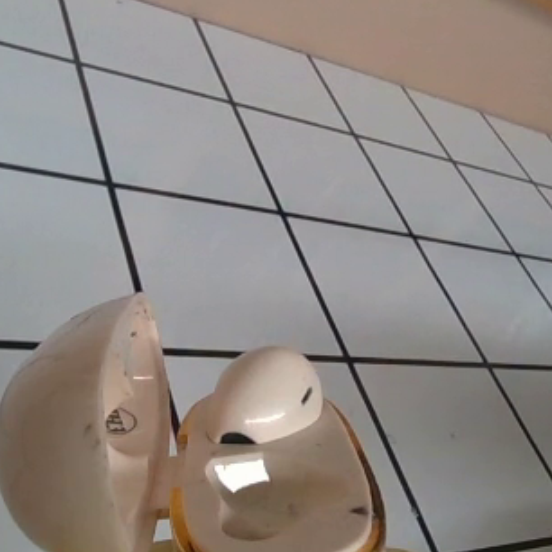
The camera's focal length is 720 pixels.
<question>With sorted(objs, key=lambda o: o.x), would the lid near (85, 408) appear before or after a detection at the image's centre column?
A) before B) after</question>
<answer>A</answer>
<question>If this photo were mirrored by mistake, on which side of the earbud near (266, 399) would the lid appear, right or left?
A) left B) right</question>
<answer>B</answer>
